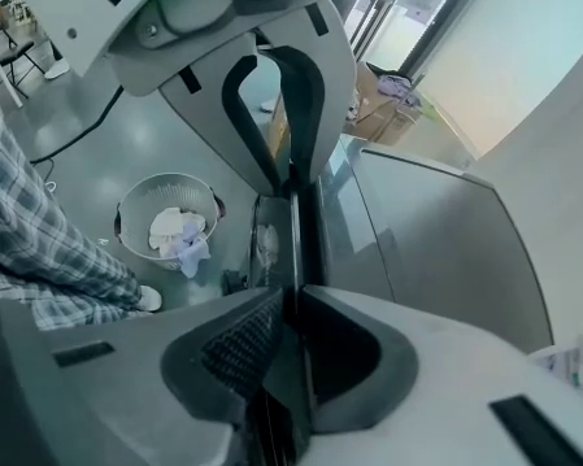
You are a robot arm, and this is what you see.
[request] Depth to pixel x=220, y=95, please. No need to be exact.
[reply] From the lens, pixel x=220, y=95 is about 9 centimetres away.
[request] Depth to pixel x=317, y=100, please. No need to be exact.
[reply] From the lens, pixel x=317, y=100 is about 11 centimetres away.
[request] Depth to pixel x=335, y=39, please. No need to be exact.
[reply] From the lens, pixel x=335, y=39 is about 8 centimetres away.
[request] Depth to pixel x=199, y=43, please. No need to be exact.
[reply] From the lens, pixel x=199, y=43 is about 6 centimetres away.
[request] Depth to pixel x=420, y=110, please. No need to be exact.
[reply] From the lens, pixel x=420, y=110 is about 81 centimetres away.
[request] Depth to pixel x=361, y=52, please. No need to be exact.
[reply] From the lens, pixel x=361, y=52 is about 144 centimetres away.
